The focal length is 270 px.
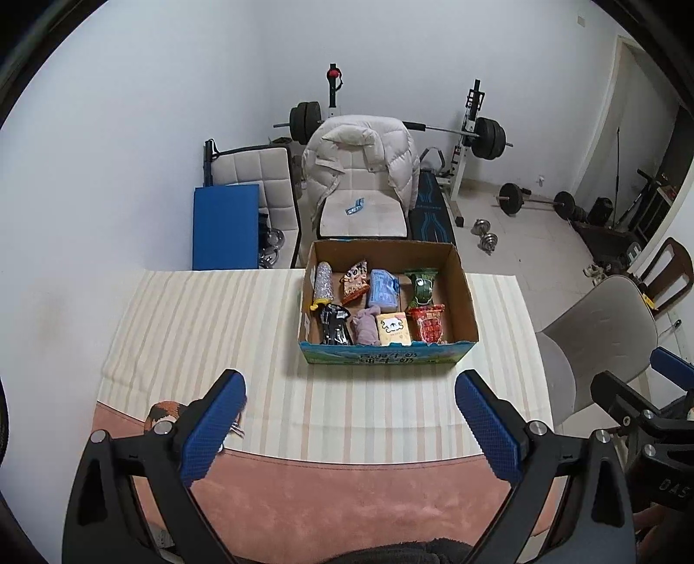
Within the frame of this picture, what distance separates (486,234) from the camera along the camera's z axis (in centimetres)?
164.0

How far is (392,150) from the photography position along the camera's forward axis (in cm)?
117.7

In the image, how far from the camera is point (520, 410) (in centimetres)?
45.8

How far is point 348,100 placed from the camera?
1.558 meters

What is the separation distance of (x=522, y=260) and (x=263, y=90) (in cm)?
216.7

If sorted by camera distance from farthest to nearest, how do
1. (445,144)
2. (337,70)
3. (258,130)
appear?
(445,144) > (258,130) > (337,70)

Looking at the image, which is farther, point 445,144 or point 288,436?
point 445,144

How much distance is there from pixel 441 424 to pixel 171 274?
2.690ft

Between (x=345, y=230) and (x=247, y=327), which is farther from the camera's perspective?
(x=345, y=230)

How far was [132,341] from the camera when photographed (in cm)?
54.8

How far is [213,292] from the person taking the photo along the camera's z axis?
646 millimetres

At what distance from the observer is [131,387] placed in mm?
476

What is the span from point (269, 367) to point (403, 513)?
40.5 centimetres

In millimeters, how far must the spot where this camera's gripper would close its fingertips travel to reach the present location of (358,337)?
405

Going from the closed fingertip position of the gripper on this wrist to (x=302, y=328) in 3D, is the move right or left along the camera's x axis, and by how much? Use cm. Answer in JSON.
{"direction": "left", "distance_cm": 8.3}

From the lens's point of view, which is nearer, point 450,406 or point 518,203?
point 450,406

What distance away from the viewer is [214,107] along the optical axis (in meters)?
0.889

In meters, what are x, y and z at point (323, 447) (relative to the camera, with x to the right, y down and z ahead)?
(-0.045, 0.288, 0.440)

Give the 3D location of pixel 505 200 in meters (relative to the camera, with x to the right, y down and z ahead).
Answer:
(1.361, -0.804, 1.898)

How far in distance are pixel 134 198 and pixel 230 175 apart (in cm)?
49.5

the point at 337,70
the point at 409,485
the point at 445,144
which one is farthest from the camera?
the point at 445,144

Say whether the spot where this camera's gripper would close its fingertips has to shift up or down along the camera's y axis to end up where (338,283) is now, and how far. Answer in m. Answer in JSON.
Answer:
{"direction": "up", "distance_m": 0.060}

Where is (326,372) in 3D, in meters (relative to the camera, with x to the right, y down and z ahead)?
(-0.043, 0.161, 0.529)

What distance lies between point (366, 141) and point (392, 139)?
0.130 m

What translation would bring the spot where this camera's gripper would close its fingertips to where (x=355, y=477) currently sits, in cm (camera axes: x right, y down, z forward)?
(1.4, 30.0, 27.6)

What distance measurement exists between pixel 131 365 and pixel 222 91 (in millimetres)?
1216

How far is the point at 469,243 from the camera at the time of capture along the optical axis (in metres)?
1.717
